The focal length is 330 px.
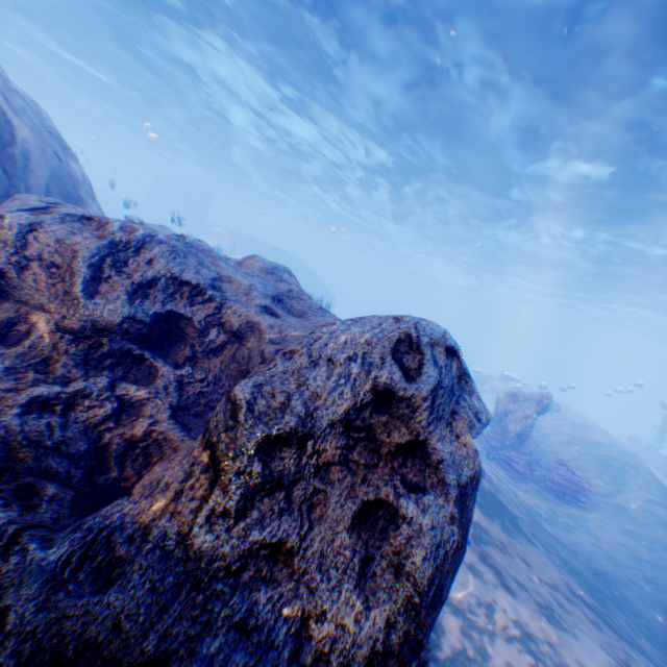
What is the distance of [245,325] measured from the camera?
3.23 m

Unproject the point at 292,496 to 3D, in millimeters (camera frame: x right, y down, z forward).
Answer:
(-214, 847, 1732)

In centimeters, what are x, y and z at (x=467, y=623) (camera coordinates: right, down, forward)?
(136, 294, 338)

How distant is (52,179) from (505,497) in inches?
418

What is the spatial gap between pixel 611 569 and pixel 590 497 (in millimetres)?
3565

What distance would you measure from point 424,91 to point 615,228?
14.0 meters

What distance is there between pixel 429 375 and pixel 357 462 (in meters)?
0.69

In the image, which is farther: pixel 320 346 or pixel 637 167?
pixel 637 167

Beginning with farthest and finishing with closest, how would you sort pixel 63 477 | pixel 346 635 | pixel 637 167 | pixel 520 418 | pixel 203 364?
pixel 637 167 > pixel 520 418 > pixel 203 364 > pixel 63 477 > pixel 346 635

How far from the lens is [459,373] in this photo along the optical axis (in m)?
2.52

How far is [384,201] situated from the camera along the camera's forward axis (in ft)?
94.8

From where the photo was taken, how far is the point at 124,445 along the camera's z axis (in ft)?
7.38

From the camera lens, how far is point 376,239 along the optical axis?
147 feet

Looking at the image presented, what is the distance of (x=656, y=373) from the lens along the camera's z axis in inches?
3049

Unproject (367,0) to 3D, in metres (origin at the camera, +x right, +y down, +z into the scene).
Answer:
(1.08, -10.58, 10.59)

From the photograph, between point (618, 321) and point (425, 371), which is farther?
point (618, 321)

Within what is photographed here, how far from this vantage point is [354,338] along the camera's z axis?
7.20ft

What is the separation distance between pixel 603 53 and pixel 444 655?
1434 centimetres

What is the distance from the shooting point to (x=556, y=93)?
37.5 ft

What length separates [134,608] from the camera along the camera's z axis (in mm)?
1392

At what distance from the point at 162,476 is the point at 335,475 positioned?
0.94m

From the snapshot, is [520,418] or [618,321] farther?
[618,321]

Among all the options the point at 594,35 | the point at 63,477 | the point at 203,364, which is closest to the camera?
the point at 63,477
